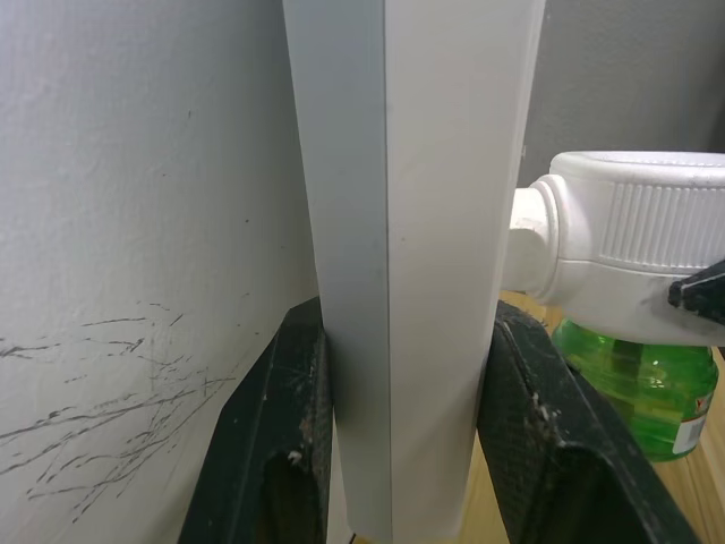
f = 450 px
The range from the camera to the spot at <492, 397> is 8 centimeters.
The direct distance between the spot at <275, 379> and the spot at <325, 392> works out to 1 centimeter.
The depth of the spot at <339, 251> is 7 centimeters.
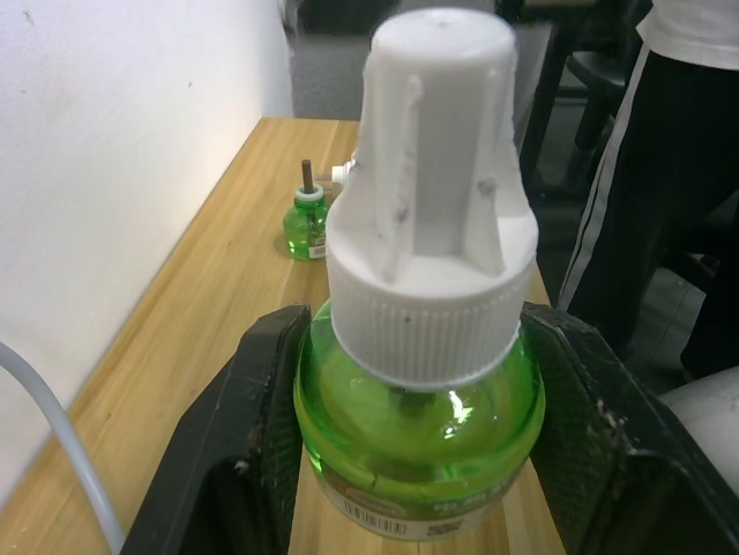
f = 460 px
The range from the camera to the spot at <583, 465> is 6 centimeters.
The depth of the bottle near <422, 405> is 6 centimeters.
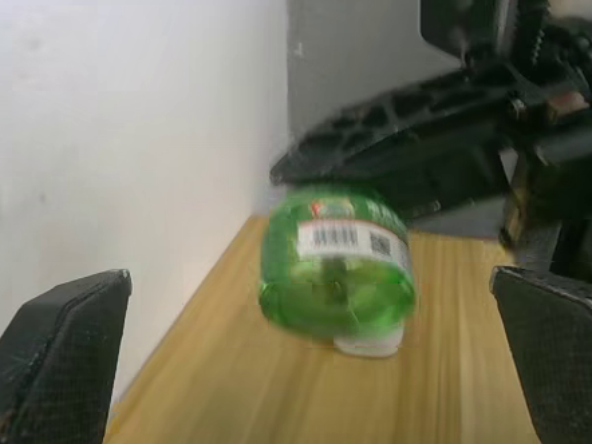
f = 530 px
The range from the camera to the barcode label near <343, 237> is 12 centimeters.
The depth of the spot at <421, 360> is 44 centimeters.
